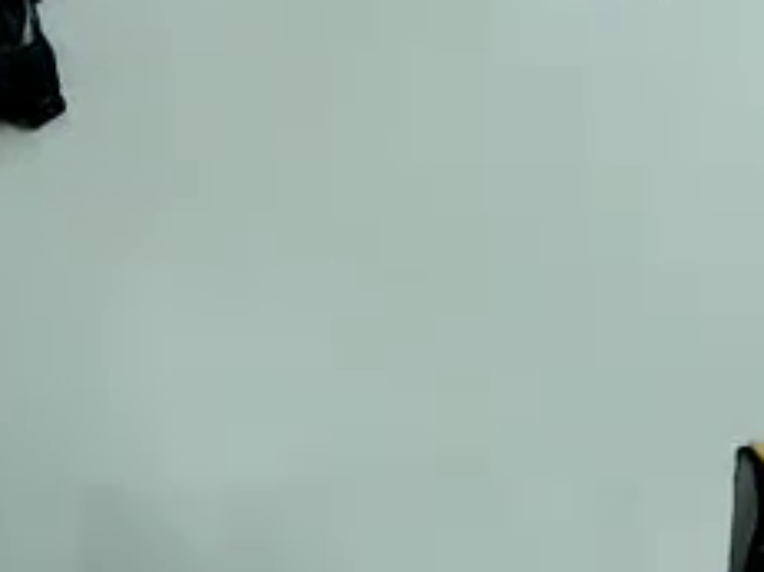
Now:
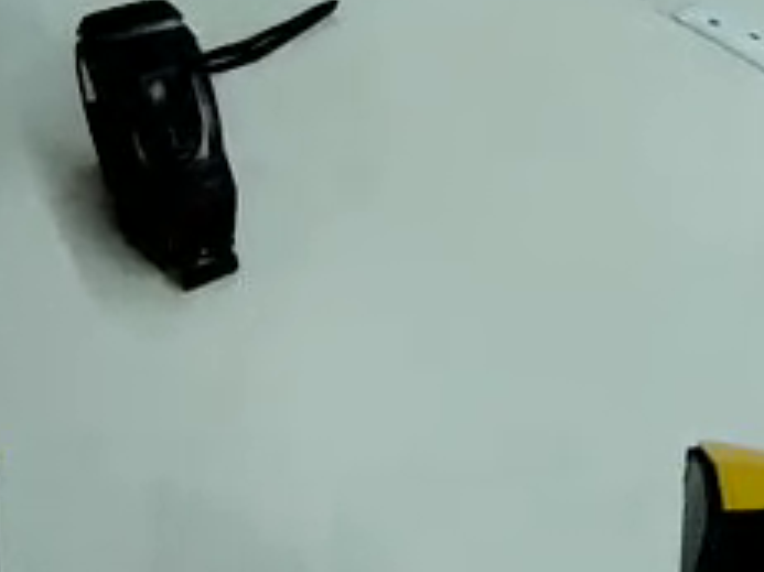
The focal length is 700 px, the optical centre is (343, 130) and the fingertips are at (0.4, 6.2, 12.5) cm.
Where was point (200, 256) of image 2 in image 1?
[41, 102]
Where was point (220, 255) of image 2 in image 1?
[54, 99]
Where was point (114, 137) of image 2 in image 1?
out of view
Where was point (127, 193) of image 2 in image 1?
out of view
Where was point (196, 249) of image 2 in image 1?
[34, 99]
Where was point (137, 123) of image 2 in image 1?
out of view
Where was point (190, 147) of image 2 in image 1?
[20, 28]
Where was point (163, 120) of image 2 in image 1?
[1, 6]
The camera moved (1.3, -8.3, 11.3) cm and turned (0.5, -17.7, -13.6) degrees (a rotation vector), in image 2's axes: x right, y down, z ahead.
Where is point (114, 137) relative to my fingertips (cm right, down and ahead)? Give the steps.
Same point in image 1: out of view, so can't triangulate
Depth ≈ 25.9 cm
Right of the camera ≈ -8.8 cm
Down from the camera ≈ 0.3 cm
Offset = (right, down, depth) − fingertips = (-8.8, 0.3, 25.9) − (0.4, 6.2, 12.5) = (-9.2, -5.9, 13.4) cm
Is that point where the fingertips would close? no
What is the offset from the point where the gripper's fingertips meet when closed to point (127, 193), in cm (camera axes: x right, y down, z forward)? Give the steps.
Same point in image 1: out of view, so can't triangulate
Depth ≈ 26.8 cm
Right of the camera ≈ -8.6 cm
Down from the camera ≈ 2.5 cm
Offset = (right, down, depth) − fingertips = (-8.6, 2.5, 26.8) − (0.4, 6.2, 12.5) = (-9.0, -3.7, 14.3) cm
Is that point where the fingertips would close? no
